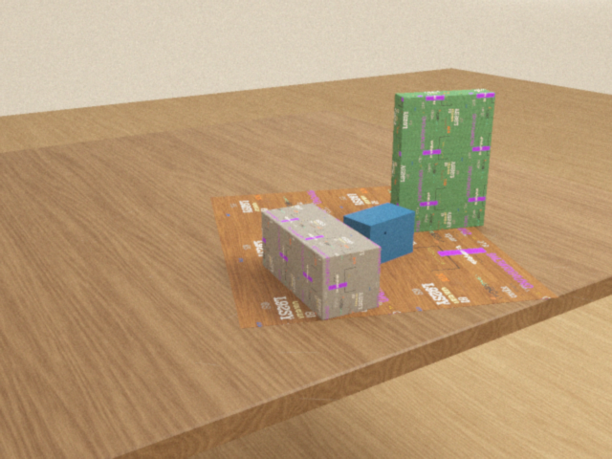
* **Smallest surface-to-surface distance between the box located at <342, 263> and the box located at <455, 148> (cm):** 14
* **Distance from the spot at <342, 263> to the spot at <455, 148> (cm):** 32
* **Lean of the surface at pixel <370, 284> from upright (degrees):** 0
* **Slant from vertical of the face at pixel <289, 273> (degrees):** 0
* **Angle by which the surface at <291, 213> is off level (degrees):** 0
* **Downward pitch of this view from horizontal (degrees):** 21
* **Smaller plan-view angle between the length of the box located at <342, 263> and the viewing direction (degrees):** 26
